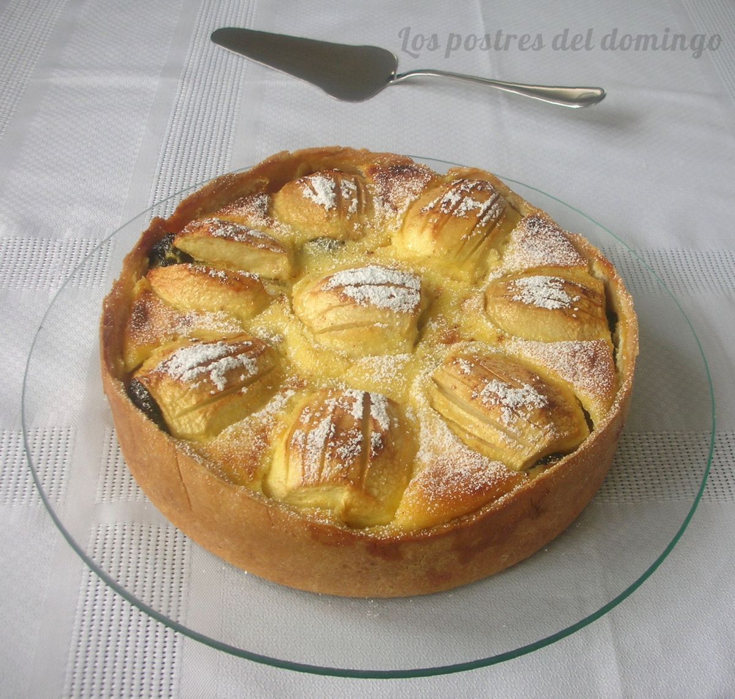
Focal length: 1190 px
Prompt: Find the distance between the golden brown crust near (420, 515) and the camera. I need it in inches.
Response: 19.6 in.

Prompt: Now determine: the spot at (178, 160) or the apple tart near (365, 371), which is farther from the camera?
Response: The spot at (178, 160).

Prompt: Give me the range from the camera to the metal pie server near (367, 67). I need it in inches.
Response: 33.4 in.

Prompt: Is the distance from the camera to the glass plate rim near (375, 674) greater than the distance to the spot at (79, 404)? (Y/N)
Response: N.

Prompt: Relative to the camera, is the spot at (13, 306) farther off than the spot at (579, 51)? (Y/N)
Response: N.

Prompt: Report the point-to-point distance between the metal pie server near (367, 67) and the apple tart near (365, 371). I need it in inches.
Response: 14.6 in.

